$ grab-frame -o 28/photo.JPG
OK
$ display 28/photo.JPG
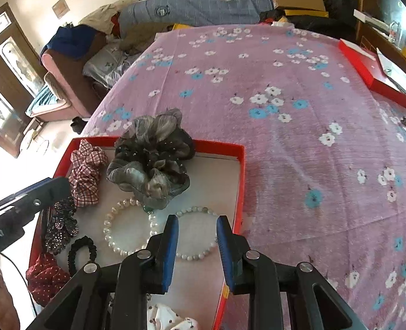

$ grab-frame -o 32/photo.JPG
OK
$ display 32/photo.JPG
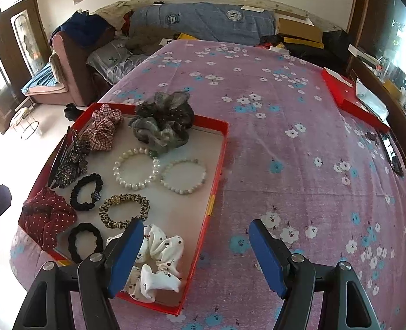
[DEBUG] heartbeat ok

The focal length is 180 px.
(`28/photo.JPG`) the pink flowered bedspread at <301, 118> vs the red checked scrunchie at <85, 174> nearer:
red checked scrunchie
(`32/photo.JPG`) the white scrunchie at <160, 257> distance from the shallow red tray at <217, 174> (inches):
4.7
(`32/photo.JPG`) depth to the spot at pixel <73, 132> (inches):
8.9
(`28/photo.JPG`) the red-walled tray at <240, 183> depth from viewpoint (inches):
7.1
